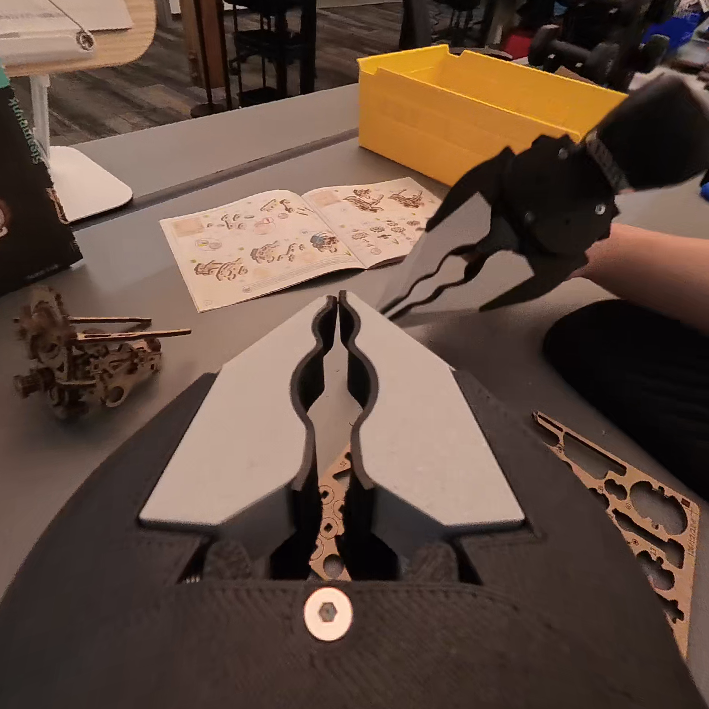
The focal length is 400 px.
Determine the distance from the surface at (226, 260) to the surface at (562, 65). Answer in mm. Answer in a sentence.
The actual distance between the surface at (226, 260) and the surface at (562, 65) is close to 974 mm.

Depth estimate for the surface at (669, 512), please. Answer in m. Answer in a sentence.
The z-distance from the camera to the surface at (669, 512) is 0.248 m.

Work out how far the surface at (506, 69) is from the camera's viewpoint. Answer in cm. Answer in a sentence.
The surface at (506, 69) has a depth from the camera of 55.3 cm.

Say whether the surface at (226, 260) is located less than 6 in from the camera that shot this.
nope

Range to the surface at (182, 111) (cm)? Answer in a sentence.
The surface at (182, 111) lies at roughly 234.5 cm from the camera.

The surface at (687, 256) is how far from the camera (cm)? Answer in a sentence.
The z-distance from the camera to the surface at (687, 256) is 30.3 cm.

